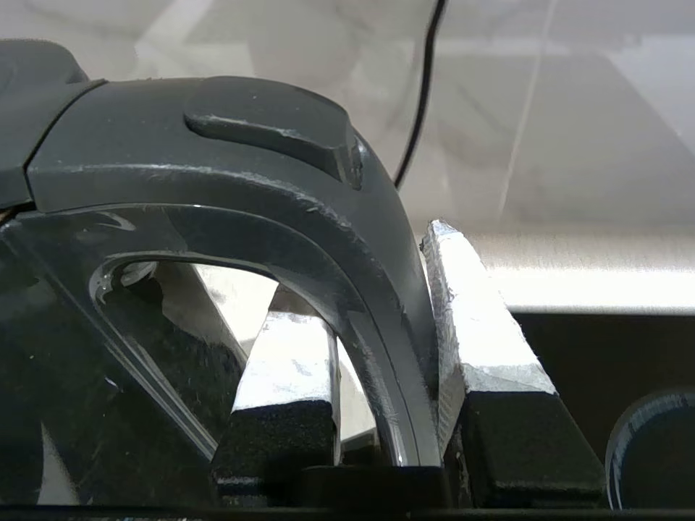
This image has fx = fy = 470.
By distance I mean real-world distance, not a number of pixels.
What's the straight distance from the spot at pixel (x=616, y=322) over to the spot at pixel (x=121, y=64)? 48.4cm
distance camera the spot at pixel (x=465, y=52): 35.8cm
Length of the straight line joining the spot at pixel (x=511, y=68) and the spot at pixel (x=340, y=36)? 13.2cm
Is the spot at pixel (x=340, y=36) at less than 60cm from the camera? yes
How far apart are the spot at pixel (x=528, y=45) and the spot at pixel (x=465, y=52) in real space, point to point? 4.6cm
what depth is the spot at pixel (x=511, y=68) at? 36.4cm
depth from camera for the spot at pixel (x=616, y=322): 44.3cm
